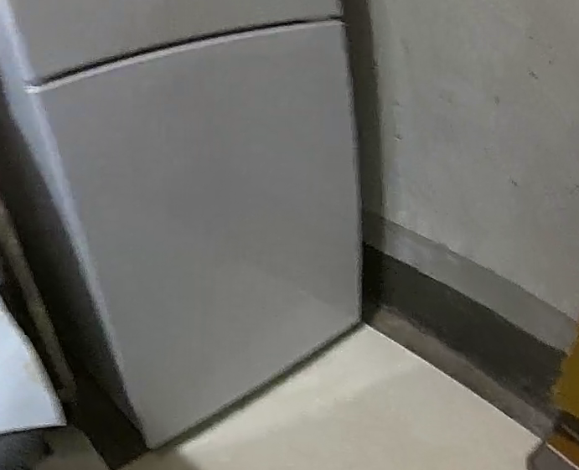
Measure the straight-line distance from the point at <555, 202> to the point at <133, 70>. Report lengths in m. ~0.617 m.
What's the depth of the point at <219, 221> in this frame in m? ~0.722 m.
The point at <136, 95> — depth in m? ~0.581 m.
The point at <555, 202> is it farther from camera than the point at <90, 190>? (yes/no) Yes.
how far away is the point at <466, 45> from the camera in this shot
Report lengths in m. ~0.746 m.
